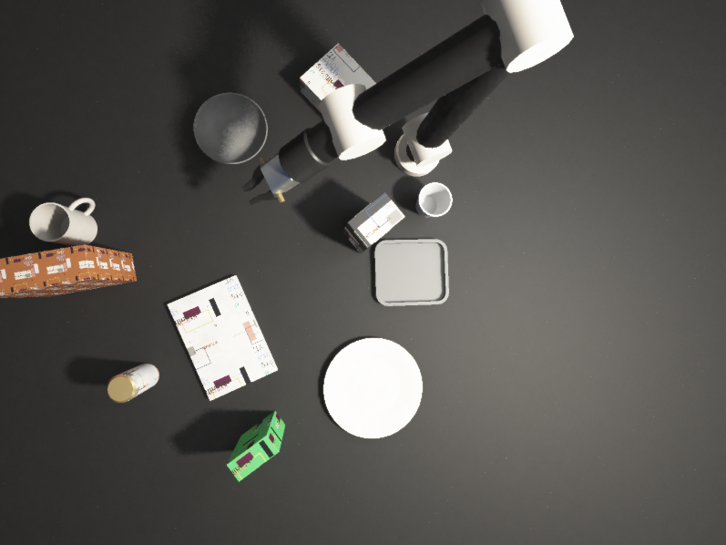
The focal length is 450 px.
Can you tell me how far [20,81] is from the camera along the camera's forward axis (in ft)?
3.179

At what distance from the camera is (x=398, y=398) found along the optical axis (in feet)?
3.357

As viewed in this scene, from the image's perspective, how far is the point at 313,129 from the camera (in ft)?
2.332

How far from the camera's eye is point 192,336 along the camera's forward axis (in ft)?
3.190

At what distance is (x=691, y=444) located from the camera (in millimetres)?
1097

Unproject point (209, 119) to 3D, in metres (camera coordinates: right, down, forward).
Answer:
(-0.337, -0.336, 0.994)

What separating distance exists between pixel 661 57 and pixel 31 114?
4.847 ft

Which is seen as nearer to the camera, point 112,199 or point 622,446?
point 112,199

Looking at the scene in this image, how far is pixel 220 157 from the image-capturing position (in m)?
0.988

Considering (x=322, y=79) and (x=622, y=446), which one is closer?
(x=322, y=79)

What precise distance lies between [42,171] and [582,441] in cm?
135.9

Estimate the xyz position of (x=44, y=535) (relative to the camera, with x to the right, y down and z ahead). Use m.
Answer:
(-0.666, 0.549, 0.943)

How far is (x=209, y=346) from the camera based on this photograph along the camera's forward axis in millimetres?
975

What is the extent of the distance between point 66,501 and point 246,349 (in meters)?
0.485

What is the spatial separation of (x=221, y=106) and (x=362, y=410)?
0.743 meters

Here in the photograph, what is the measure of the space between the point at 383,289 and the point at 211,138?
50.6 cm

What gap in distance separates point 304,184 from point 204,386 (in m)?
0.494

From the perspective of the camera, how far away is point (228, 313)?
98.2cm

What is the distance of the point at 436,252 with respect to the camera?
1.046m

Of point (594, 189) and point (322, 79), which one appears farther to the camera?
point (594, 189)

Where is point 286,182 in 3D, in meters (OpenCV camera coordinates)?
(-0.130, -0.152, 0.765)
